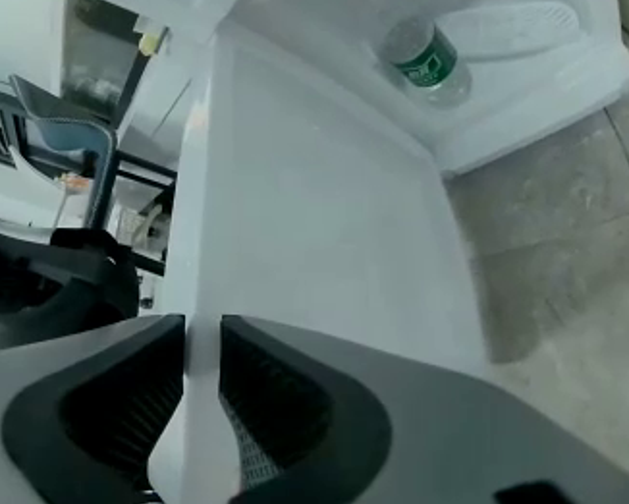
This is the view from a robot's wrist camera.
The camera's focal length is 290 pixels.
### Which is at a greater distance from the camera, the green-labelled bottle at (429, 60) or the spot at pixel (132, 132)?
the spot at pixel (132, 132)

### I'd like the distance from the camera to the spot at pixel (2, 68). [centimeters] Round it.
66 centimeters

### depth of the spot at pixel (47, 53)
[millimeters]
683 millimeters

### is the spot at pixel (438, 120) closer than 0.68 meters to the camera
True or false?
true

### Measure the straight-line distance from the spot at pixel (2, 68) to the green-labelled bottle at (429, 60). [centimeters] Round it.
174 centimeters

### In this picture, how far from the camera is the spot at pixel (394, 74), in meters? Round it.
0.31 meters

